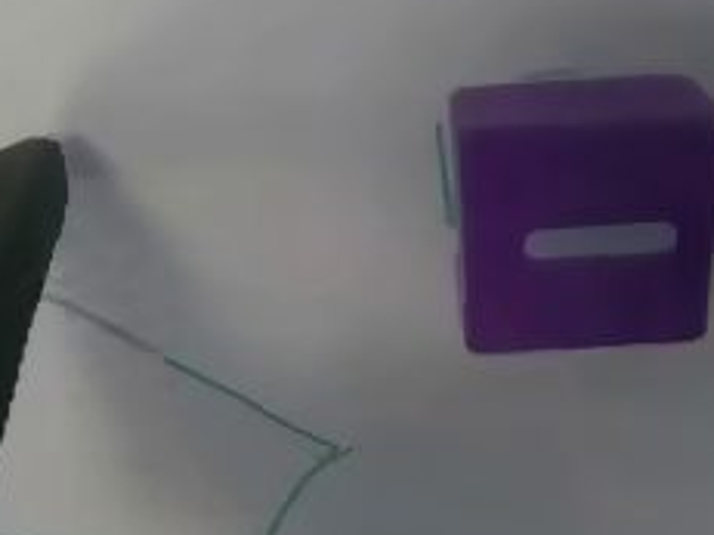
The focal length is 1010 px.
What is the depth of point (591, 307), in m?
0.12
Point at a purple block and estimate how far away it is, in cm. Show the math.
Location: (585, 153)
Endpoints: (583, 82), (597, 344)
Size in the image = √((597 − 583)² + (344 − 82)²) = 262 px
Real size ≈ 3.1 cm
Distance from the camera = focal length × real size / size in the image = 1010 × 3.1 / 262 = 12.0 cm
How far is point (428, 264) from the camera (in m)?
0.14
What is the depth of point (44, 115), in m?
0.13
